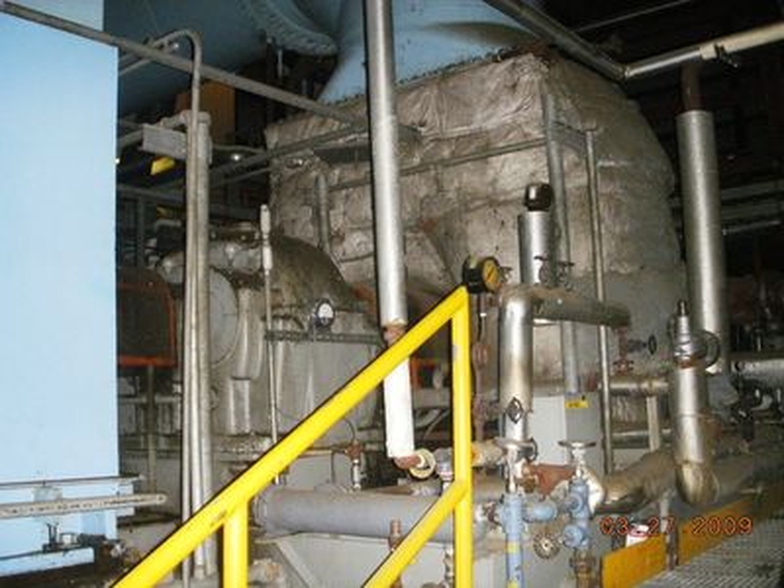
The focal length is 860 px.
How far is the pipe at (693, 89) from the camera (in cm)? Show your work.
Opposite edges: (690, 62), (693, 110)
Real size ≈ 23.9 cm
Size in pixels = √((693 - 690)² + (110 - 62)²) = 48 px
Distance = focal length · real size / size in pixels = 860 · 23.9 / 48 = 428.2 cm
